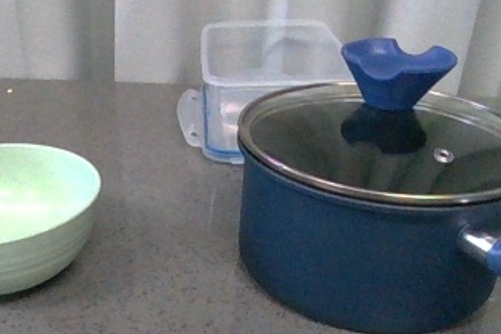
The real width of the blue knob is roughly 4.8 cm.
The camera sees the blue knob at a depth of 33.4 cm.
